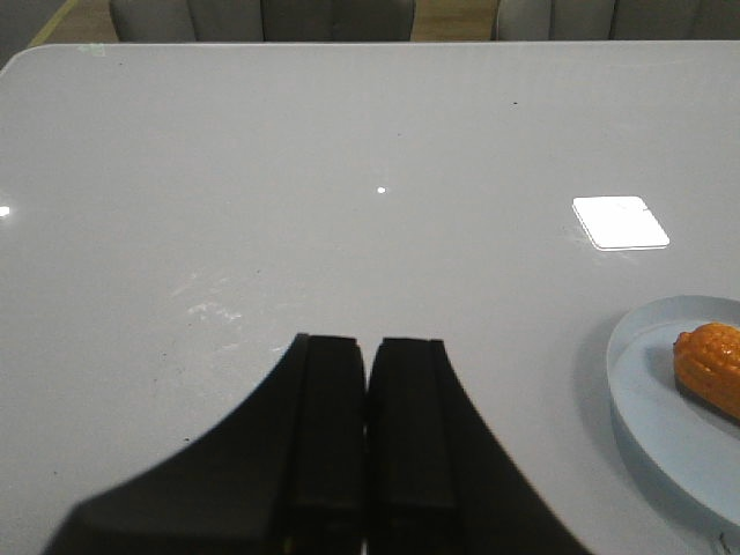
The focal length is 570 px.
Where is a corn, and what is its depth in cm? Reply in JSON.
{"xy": [705, 352], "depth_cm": 36.6}
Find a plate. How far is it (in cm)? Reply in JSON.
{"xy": [687, 438], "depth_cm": 36.1}
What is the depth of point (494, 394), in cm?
38.4
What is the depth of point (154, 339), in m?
0.410
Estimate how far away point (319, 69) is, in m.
0.754
